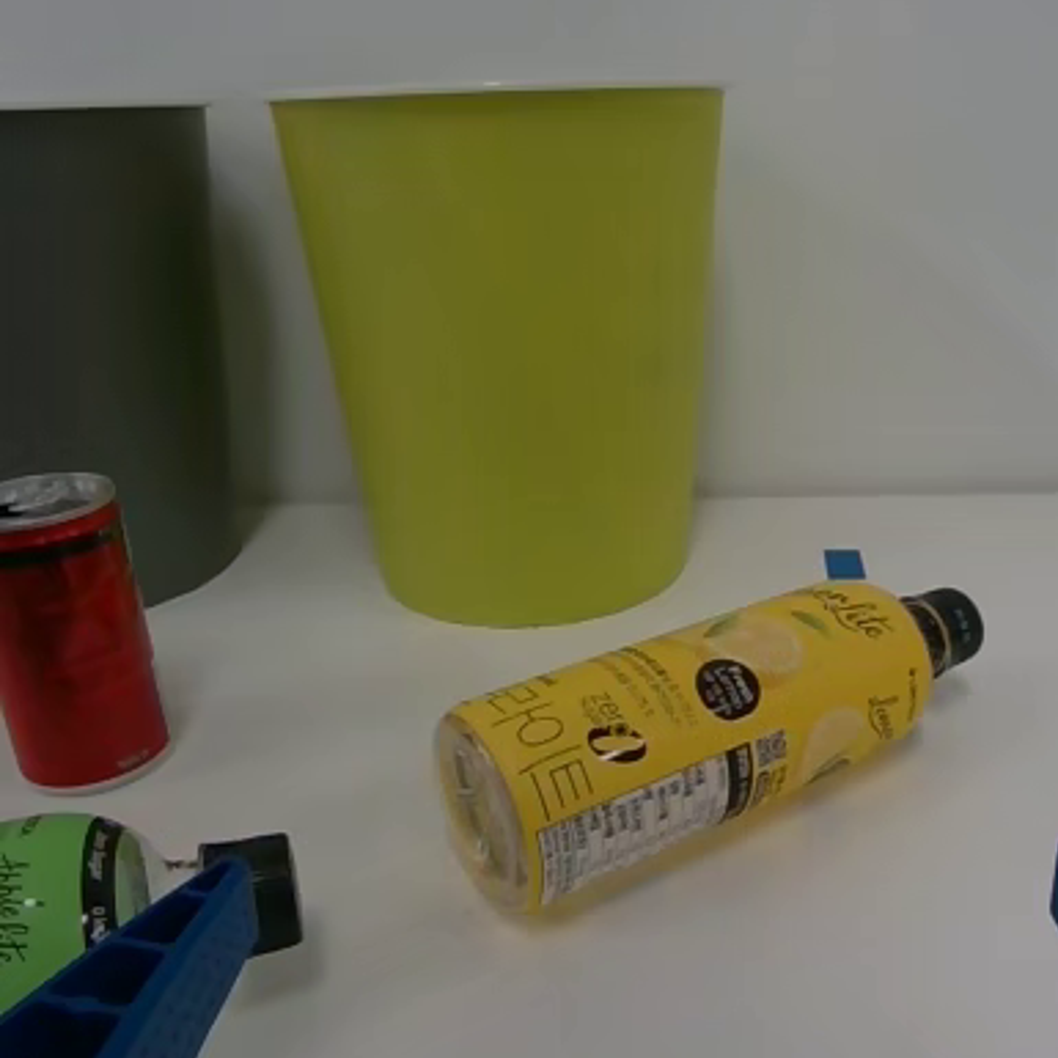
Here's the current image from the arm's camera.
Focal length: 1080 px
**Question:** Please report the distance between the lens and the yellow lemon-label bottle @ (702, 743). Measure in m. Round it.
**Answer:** 0.32 m

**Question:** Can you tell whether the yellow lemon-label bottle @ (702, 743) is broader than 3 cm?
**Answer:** Yep

